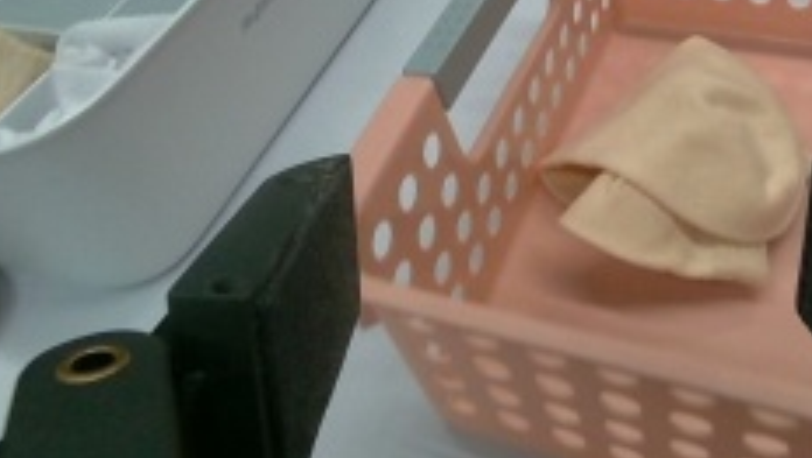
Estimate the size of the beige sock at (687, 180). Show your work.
Real span ≈ 7.0 cm
Endpoints: (623, 107), (767, 273)
Apparent span = √((767 - 623)² + (273 - 107)²) = 220 px
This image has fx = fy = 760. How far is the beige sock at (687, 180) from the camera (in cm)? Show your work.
Depth = focal length × real span / apparent span = 760 × 7.0 / 220 = 24.2 cm
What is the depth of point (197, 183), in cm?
26.9
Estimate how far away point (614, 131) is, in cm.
24.7
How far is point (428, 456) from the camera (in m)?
0.21
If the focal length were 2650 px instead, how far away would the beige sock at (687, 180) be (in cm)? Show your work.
Depth = focal length × real span / apparent span = 2650 × 7.0 / 220 = 84.3 cm
